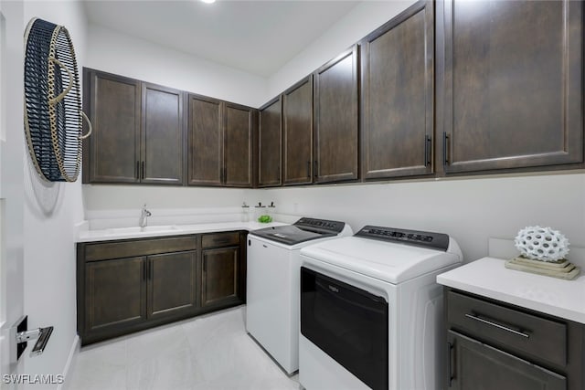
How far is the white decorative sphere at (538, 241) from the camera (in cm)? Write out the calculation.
Edge pixels: (514, 241), (569, 247)
Physical size ≈ 25.2 cm
Size in the image = sqrt((569 - 514)^2 + (247 - 241)^2) = 55 px
Focal length ≈ 250 px
Distance from the camera = focal length * physical size / size in the image = 250 * 25.2 / 55 = 114.5 cm
